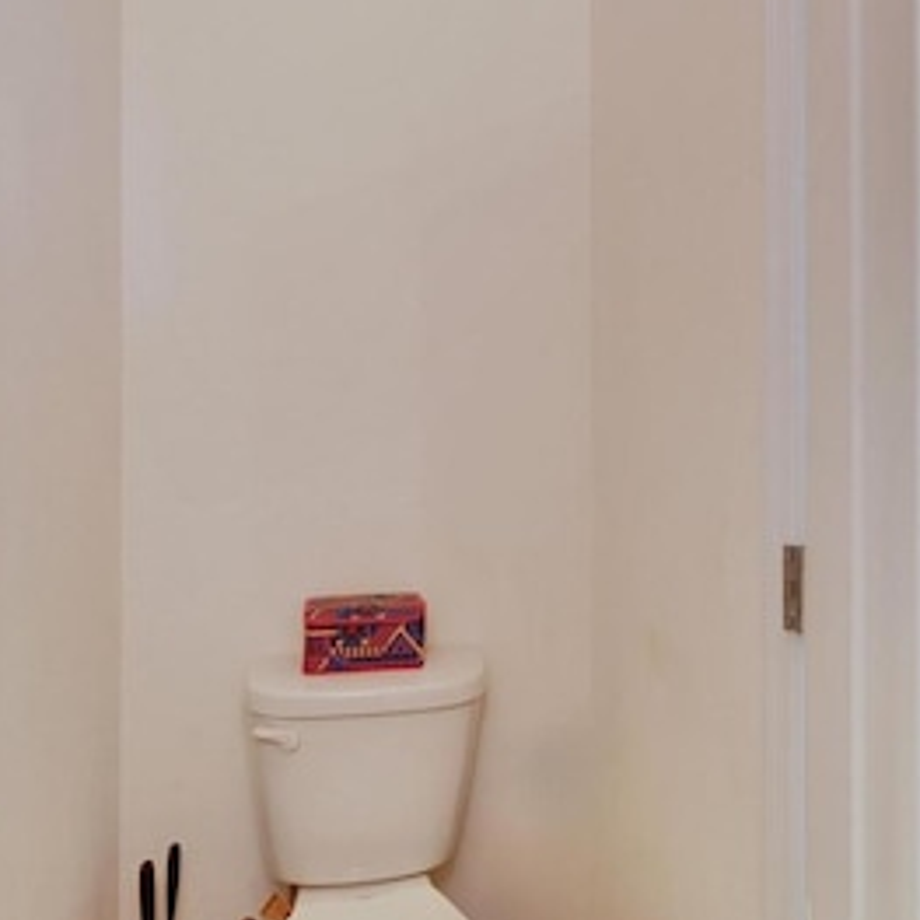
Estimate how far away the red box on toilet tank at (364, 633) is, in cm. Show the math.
Endpoints: (302, 637), (427, 630)
Actual span ≈ 23.1 cm
Span in pixels = √((427 - 302)² + (637 - 630)²) = 125 px
Focal length ≈ 940 px
Depth = focal length · actual span / span in pixels = 940 · 23.1 / 125 = 173.7 cm
